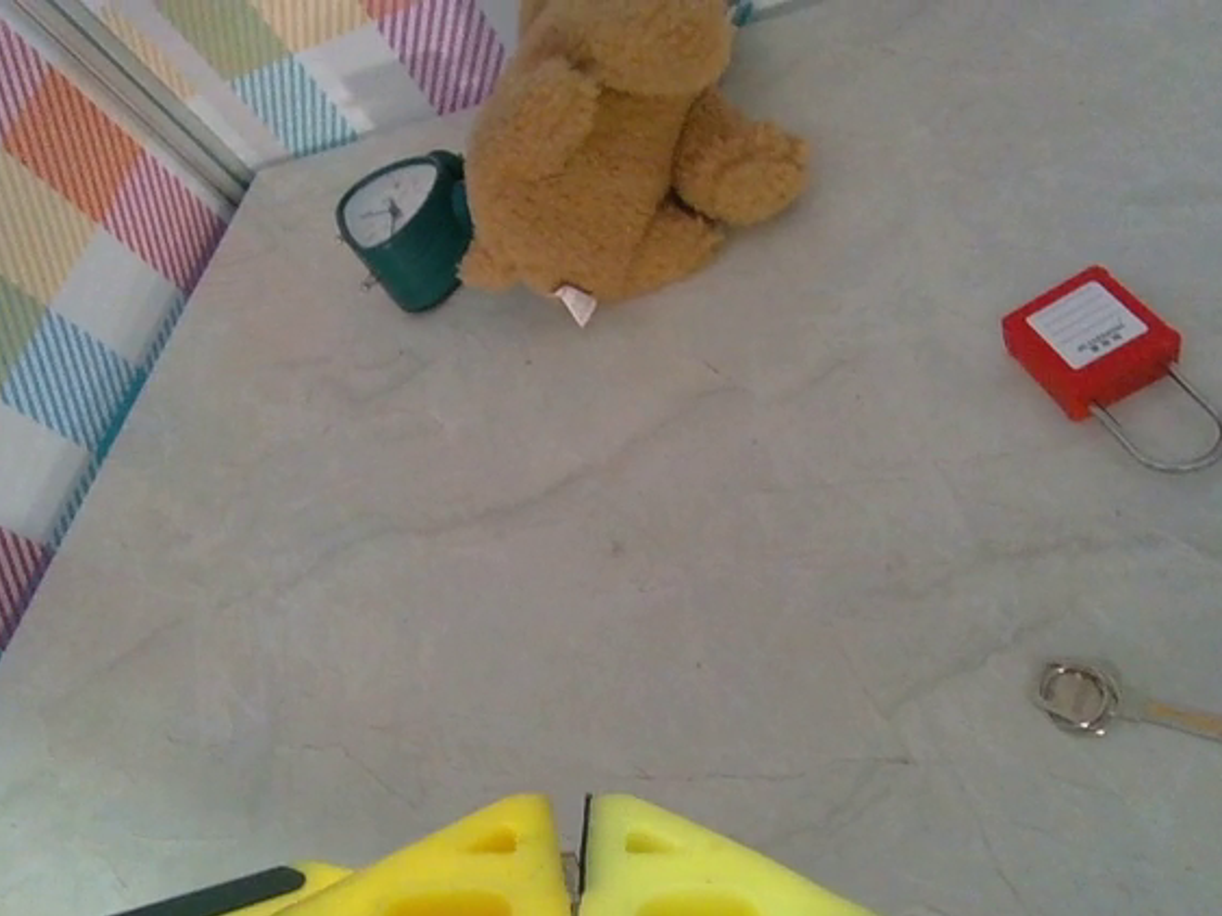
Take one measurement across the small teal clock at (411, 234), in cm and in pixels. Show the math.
Physical size ≈ 9.9 cm
Endpoints: (392, 162), (431, 307)
Size in the image = √((431 - 392)² + (307 - 162)²) = 150 px
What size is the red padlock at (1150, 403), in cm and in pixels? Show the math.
Physical size ≈ 8.2 cm
Endpoints: (1048, 293), (1207, 465)
Size in the image = √((1207 - 1048)² + (465 - 293)²) = 234 px
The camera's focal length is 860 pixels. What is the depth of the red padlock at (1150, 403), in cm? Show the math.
Distance = focal length · physical size / size in the image = 860 · 8.2 / 234 = 30.1 cm
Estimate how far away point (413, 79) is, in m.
0.645
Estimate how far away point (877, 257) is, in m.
0.390
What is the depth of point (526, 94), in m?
0.373
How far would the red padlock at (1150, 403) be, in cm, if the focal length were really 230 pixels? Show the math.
Distance = focal length · physical size / size in the image = 230 · 8.2 / 234 = 8.1 cm
